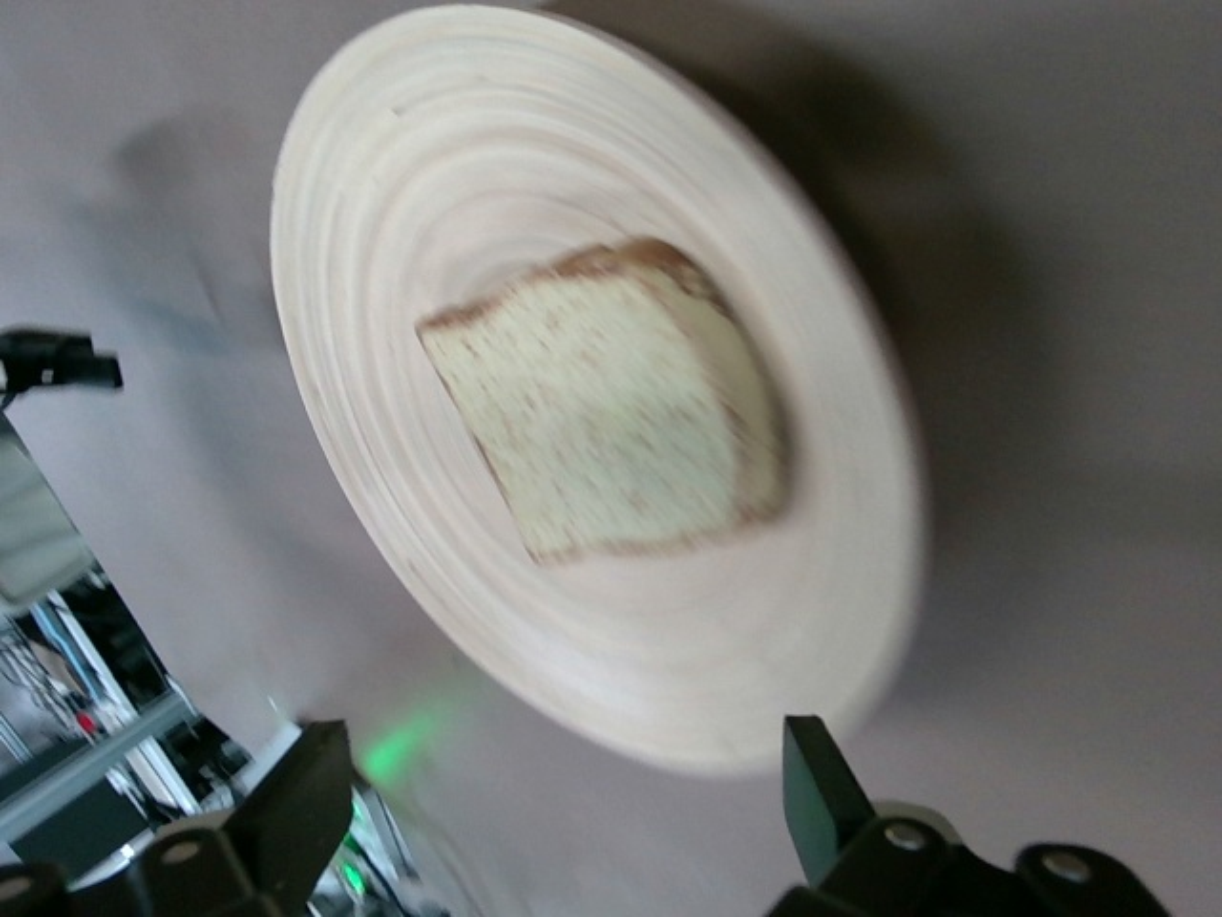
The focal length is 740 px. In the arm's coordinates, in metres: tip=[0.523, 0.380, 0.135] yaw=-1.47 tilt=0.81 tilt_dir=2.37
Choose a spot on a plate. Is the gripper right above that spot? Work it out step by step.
Plate: pixel (440, 172)
Where the gripper would land: (787, 502)
Gap right in the picture ≈ -0.150 m
Gap up in the picture ≈ 0.078 m
Picture right, in the arm's axes = (cos(yaw), sin(yaw)) = (cos(-1.47), sin(-1.47)) = (0.101, -0.995)
Picture up, in the arm's axes = (-sin(yaw), cos(yaw)) = (0.995, 0.101)
Move = gap right × picture right + gap up × picture up = -0.150 × (0.101, -0.995) + 0.078 × (0.995, 0.101) = (0.062, 0.157) m
New position = tip + move = (0.523, 0.380) + (0.062, 0.157) = (0.585, 0.537) m
Distance to move = √(0.062² + 0.157²) = 0.169 m
Lined up (within 0.02 m)? 0.169 ≥ 0.02, so no
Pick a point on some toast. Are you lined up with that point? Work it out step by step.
Toast: pixel (611, 402)
Where the gripper would land: (787, 502)
Gap right in the picture ≈ -0.070 m
Gap up in the picture ≈ 0.011 m
Picture right, in the arm's axes = (cos(yaw), sin(yaw)) = (cos(-1.47), sin(-1.47)) = (0.101, -0.995)
Picture up, in the arm's axes = (-sin(yaw), cos(yaw)) = (0.995, 0.101)
Move = gap right × picture right + gap up × picture up = -0.070 × (0.101, -0.995) + 0.011 × (0.995, 0.101) = (0.004, 0.071) m
New position = tip + move = (0.523, 0.380) + (0.004, 0.071) = (0.527, 0.451) m
Distance to move = √(0.004² + 0.071²) = 0.071 m
Lined up (within 0.02 m)? 0.071 ≥ 0.02, so no
